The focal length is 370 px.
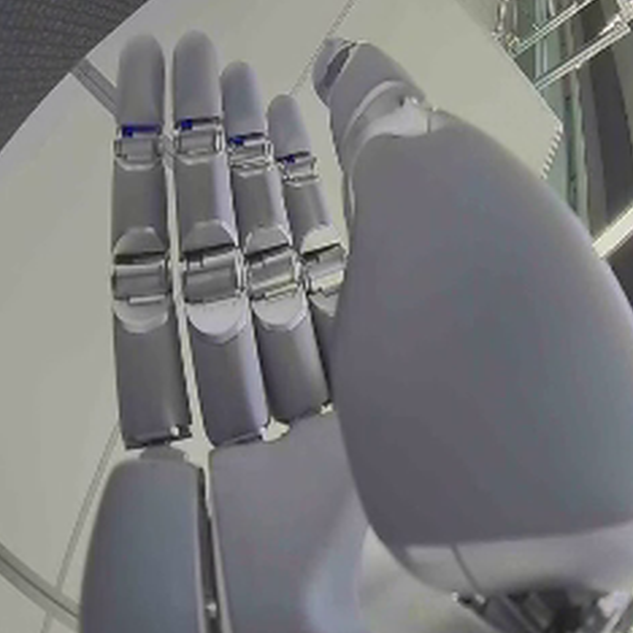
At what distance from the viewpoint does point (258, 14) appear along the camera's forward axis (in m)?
1.032

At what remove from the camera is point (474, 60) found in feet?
3.628

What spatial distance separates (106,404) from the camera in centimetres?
111.7

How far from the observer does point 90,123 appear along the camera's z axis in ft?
3.294

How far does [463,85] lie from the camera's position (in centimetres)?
114.1

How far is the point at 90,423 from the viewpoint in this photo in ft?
3.550

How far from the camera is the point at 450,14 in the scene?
1.049m

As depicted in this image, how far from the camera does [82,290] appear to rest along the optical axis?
105.5 centimetres

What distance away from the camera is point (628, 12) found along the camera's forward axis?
811mm
